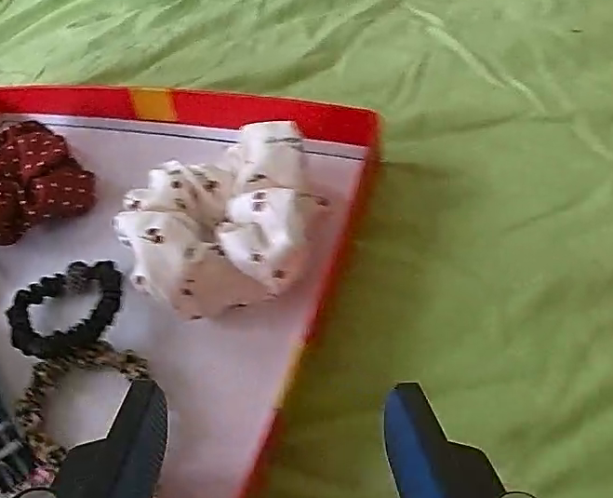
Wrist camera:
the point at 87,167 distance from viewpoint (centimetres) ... 29.4
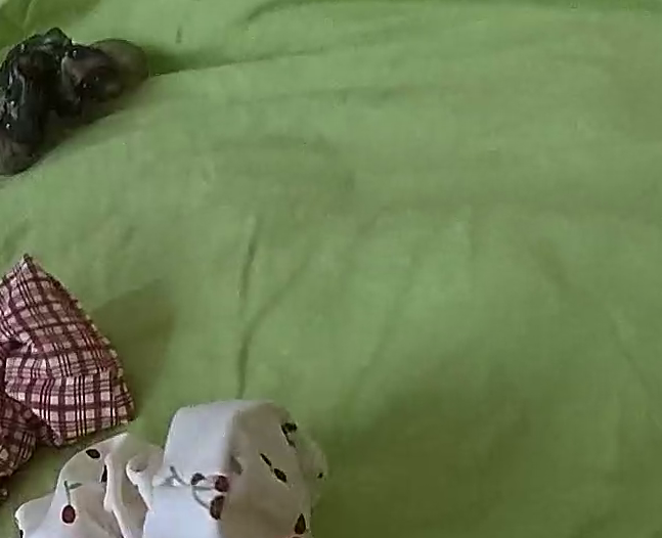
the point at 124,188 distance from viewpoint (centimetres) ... 26.6
